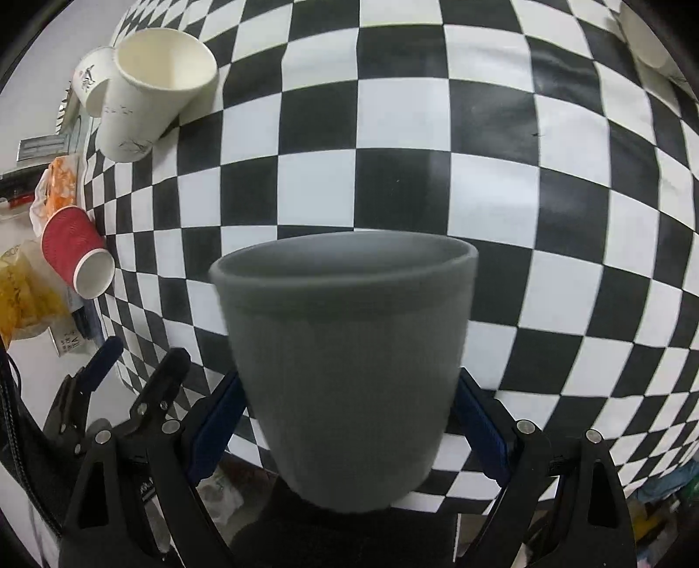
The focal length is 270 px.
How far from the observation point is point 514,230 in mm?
104

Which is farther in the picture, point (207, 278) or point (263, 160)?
point (207, 278)

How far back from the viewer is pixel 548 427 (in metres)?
0.124

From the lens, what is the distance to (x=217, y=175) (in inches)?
5.69

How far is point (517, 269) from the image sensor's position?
10.9 cm

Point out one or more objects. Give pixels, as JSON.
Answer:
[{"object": "grey mug", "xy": [350, 363]}]

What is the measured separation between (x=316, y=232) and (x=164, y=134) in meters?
0.161

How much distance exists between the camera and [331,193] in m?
0.127

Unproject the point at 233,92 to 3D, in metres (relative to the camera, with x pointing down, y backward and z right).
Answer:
(-0.129, -0.123, -0.073)

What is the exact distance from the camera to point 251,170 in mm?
136

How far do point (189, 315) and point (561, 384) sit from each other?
266 millimetres

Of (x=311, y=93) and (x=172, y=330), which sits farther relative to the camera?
(x=172, y=330)

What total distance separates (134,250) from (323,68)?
23.0 cm

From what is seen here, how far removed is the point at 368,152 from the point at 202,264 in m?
0.133

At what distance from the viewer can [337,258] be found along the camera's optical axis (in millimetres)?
127

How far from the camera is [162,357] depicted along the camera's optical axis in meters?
0.232

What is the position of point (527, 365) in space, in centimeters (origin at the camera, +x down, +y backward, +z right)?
(3.7, -12.0, 9.7)

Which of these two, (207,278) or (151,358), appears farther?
(151,358)
